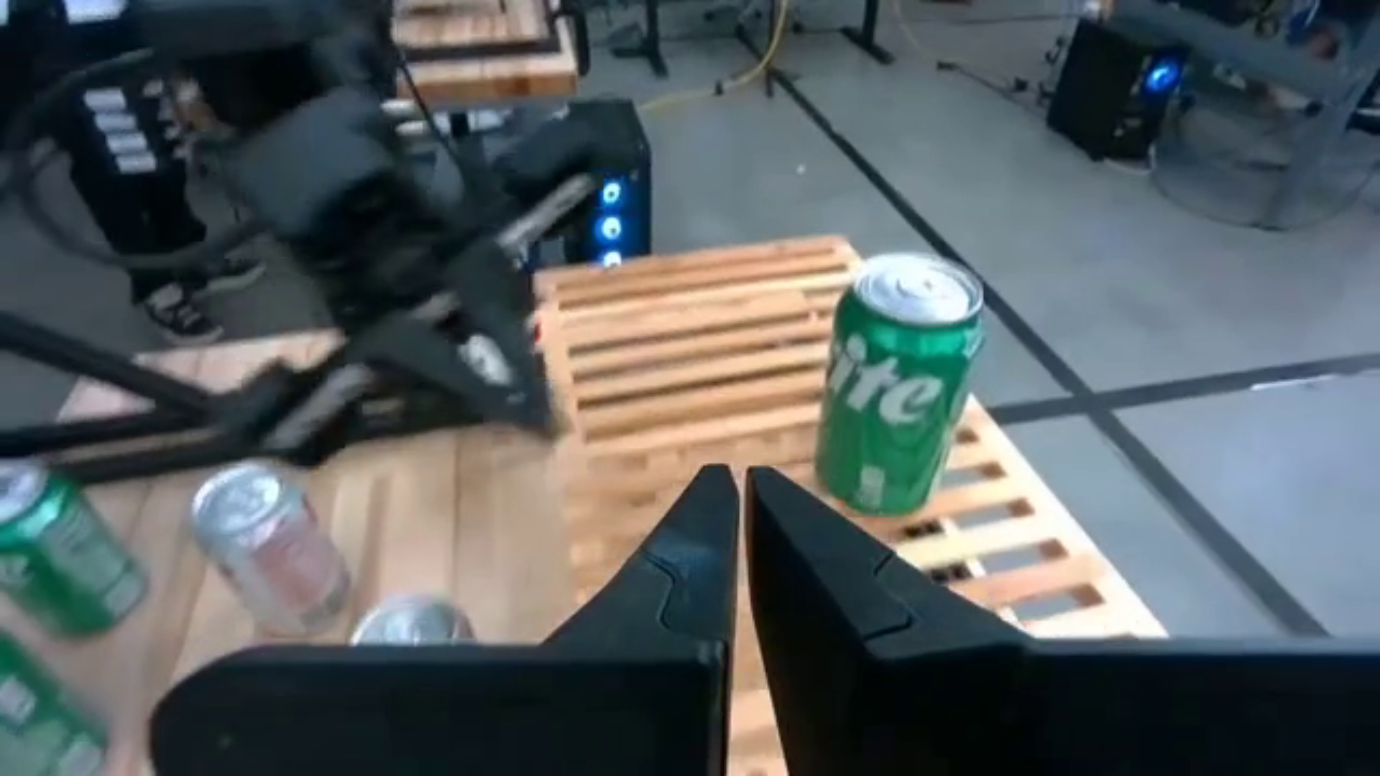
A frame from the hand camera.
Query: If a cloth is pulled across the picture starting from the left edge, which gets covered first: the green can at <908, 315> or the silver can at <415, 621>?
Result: the silver can
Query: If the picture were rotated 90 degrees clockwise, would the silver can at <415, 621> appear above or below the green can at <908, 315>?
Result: above
